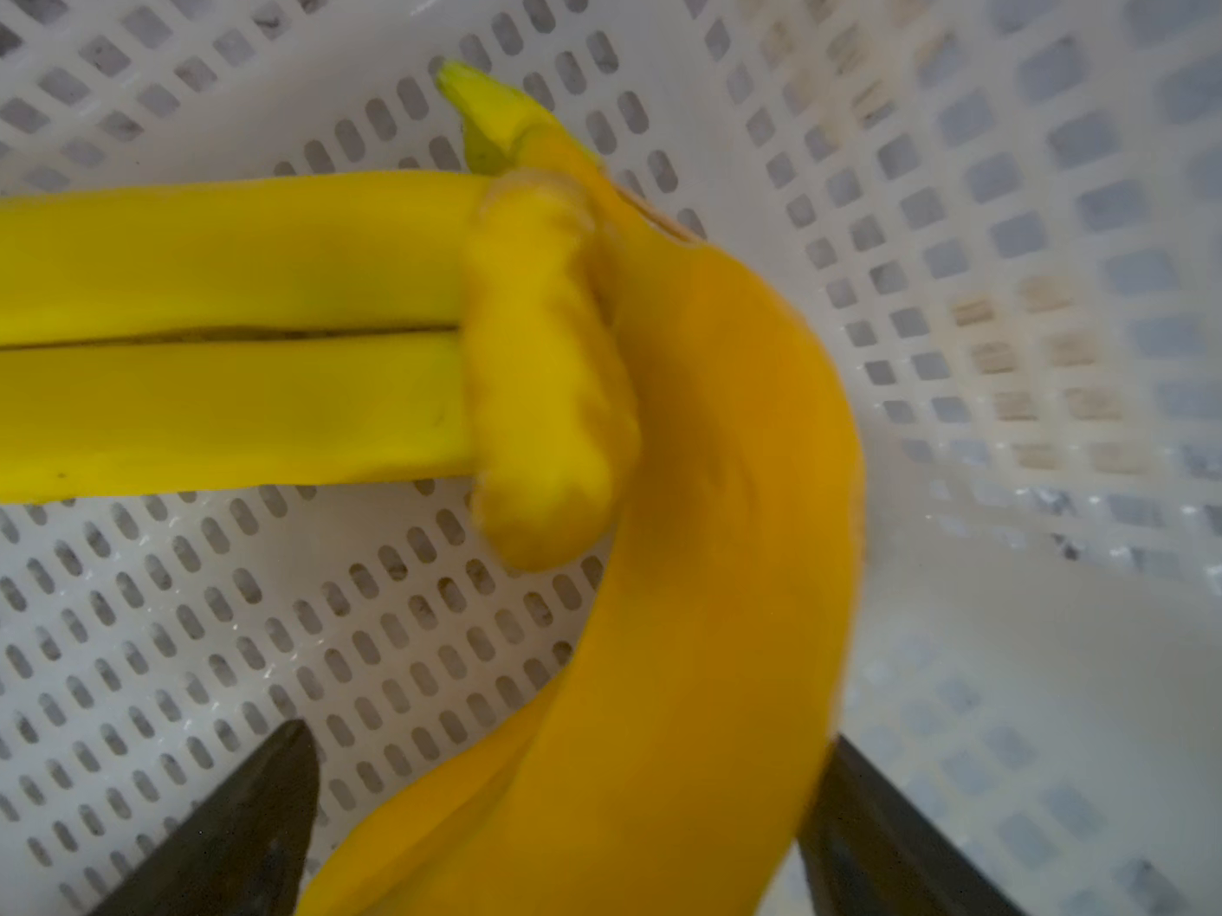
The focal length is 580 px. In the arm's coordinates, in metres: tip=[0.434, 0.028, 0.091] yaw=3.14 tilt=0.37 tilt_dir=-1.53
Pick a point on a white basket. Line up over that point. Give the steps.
White basket: pixel (1028, 127)
Spot straight below the gripper: (564, 587)
Offset right in the image ≈ 0.069 m
Offset up in the image ≈ 0.092 m
Image right, in the arm's axes = (cos(yaw), sin(yaw)) = (cos(3.14), sin(3.14)) = (-1.000, 0.002)
Image up, in the arm's axes = (-sin(yaw), cos(yaw)) = (-0.002, -1.000)
Move = offset right · image right + offset up · image up = 0.069 · (-1.000, 0.002) + 0.092 · (-0.002, -1.000) = (-0.069, -0.092) m
Goal = tip + move = (0.434, 0.028) + (-0.069, -0.092) = (0.365, -0.064) m
Length of the move = √((-0.069)² + (-0.092)²) = 0.115 m
Lined up to begin with (within 0.02 m)? 0.115 ≥ 0.02, so no
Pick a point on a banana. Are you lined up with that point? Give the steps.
Banana: pixel (306, 254)
Spot straight below the gripper: (564, 587)
Offset right in the image ≈ -0.046 m
Offset up in the image ≈ 0.077 m
Image right, in the arm's axes = (cos(yaw), sin(yaw)) = (cos(3.14), sin(3.14)) = (-1.000, 0.002)
Image up, in the arm's axes = (-sin(yaw), cos(yaw)) = (-0.002, -1.000)
Move = offset right · image right + offset up · image up = -0.046 · (-1.000, 0.002) + 0.077 · (-0.002, -1.000) = (0.046, -0.077) m
Goal = tip + move = (0.434, 0.028) + (0.046, -0.077) = (0.480, -0.049) m
Length of the move = √(0.046² + (-0.077)²) = 0.090 m
Lined up (within 0.02 m)? 0.090 ≥ 0.02, so no
